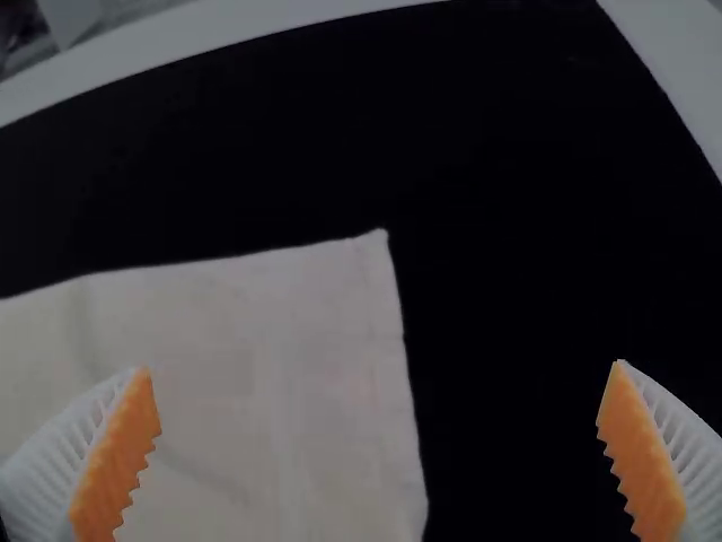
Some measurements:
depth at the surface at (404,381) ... 34.2 centimeters
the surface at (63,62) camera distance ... 86.7 centimeters
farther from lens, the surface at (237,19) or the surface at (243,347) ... the surface at (237,19)
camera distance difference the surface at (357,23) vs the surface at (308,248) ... 22.2 centimeters
